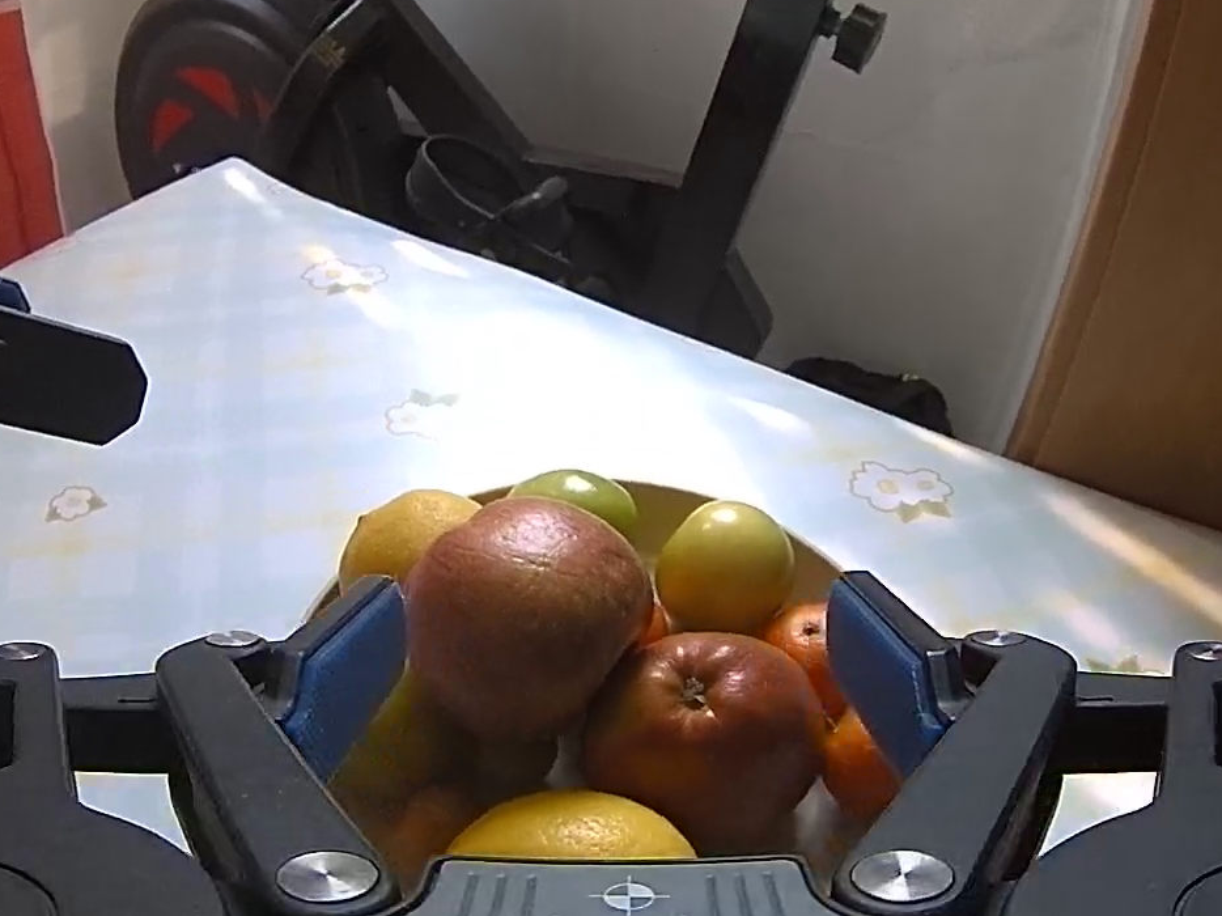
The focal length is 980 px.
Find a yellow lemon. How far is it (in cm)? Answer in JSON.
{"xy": [564, 819], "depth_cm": 21.3}
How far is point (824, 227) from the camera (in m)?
1.093
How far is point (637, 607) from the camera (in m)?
0.248
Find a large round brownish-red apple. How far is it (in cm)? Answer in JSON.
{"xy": [527, 601], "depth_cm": 23.4}
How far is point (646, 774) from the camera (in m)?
0.239
